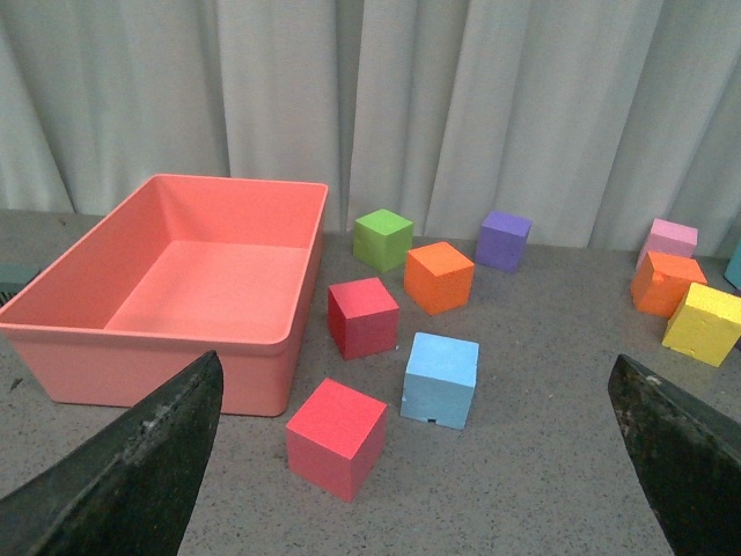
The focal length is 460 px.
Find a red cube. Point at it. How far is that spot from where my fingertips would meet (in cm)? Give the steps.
Where the fingertips would meet: at (416, 368), depth: about 10.2 cm
Red cube: at (336, 434), depth: about 35.0 cm
Ahead = object depth - fingertip depth = 35.0 - 10.2 = 24.8 cm
Right of the fingertips: about -3.6 cm
Down from the fingertips: about 9.5 cm
Total distance = sqrt(ahead^2 + right^2 + down^2) = sqrt(24.8^2 + (-3.6)^2 + 9.5^2) = 26.8 cm
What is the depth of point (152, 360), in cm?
38.5
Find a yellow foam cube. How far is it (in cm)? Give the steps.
Pixel: (703, 330)
Edge pixels: (692, 357), (719, 291)
Size in the image = sqrt((719 - 692)^2 + (357 - 291)^2) = 71 px
Real size: about 8.2 cm
Distance from the camera = focal length * real size / size in the image = 460 * 8.2 / 71 = 53.1 cm
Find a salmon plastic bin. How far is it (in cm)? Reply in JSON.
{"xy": [199, 265], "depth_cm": 64.3}
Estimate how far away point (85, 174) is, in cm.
74.7
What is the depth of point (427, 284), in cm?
55.9
